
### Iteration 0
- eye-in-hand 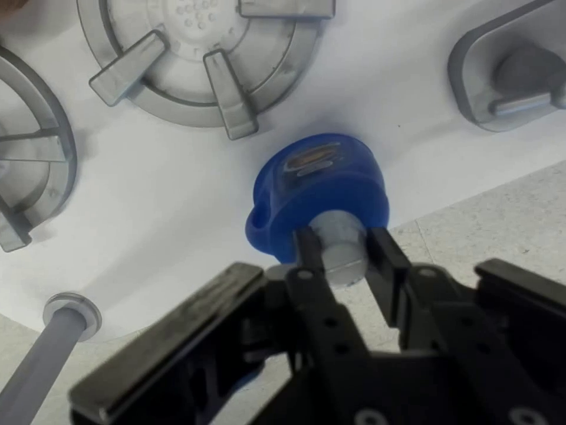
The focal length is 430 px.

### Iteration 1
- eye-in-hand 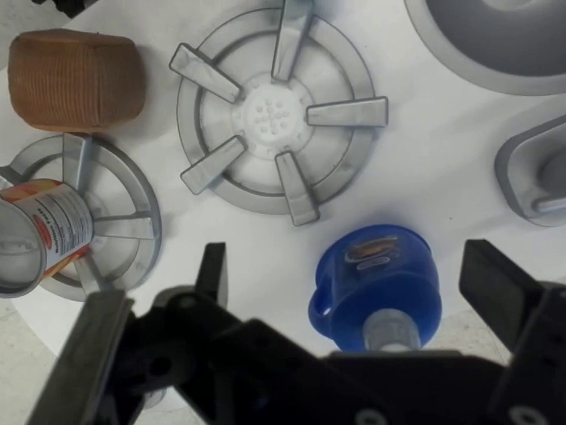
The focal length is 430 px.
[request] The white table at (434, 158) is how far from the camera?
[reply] 277 mm.
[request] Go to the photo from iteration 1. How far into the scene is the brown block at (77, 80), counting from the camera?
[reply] Roughly 238 mm.
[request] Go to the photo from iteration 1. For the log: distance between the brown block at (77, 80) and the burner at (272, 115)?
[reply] Best guess: 117 mm.
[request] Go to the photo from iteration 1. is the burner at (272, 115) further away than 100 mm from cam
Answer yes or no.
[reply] yes
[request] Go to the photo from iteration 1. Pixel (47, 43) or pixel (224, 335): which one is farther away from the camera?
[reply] Pixel (47, 43) sits farther back.
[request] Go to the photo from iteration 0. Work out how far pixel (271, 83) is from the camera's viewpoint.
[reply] Around 246 mm.
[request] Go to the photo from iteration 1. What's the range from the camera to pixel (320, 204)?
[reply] Depth: 294 mm.
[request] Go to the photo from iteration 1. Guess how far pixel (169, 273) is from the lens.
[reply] Pixel (169, 273) sits about 331 mm away.
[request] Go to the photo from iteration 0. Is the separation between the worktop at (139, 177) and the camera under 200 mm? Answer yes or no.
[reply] no
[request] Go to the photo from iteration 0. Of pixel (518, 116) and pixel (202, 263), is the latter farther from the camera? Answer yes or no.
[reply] yes
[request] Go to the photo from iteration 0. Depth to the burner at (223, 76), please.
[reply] Close to 230 mm.
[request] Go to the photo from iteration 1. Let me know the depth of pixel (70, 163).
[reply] Close to 299 mm.
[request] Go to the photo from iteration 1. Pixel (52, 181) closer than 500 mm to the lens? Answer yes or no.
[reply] yes
